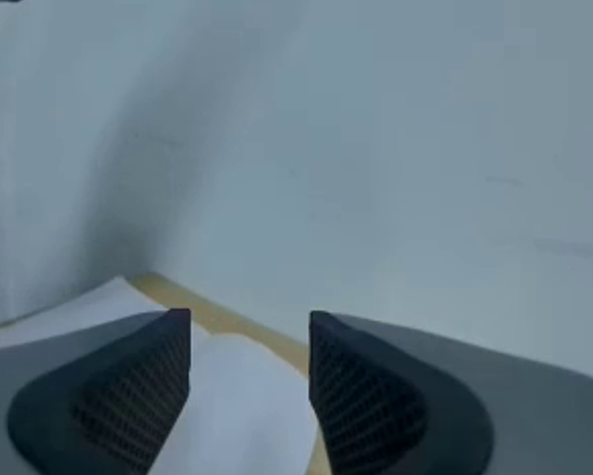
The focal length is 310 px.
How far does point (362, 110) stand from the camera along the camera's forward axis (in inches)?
16.09

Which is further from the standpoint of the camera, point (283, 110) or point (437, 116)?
point (283, 110)

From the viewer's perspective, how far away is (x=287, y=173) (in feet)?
1.515

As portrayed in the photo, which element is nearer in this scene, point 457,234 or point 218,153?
point 457,234

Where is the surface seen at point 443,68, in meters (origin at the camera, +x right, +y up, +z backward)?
(0.210, 0.218, -0.363)

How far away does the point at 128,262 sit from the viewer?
1.975ft

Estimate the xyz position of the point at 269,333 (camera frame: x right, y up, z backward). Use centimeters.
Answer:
(-4.3, -16.1, -51.9)

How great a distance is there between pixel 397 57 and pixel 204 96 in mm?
322

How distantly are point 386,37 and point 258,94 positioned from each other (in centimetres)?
21.4

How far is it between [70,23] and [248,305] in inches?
32.75

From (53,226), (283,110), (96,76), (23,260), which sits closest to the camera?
(283,110)

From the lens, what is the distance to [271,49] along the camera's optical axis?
421 mm

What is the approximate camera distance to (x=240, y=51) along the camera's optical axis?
435 millimetres

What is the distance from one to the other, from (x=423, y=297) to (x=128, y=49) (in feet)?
2.335

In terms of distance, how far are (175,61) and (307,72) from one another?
262mm

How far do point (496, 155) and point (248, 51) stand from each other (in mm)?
402

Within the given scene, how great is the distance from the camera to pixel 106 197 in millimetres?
588

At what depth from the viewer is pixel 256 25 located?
0.416 metres

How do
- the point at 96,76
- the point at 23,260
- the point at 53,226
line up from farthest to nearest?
the point at 23,260 → the point at 53,226 → the point at 96,76

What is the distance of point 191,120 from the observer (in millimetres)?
490

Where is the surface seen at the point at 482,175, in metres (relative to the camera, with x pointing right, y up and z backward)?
(0.251, 0.072, -0.385)

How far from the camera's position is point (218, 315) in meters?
0.529

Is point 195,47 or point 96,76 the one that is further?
point 96,76
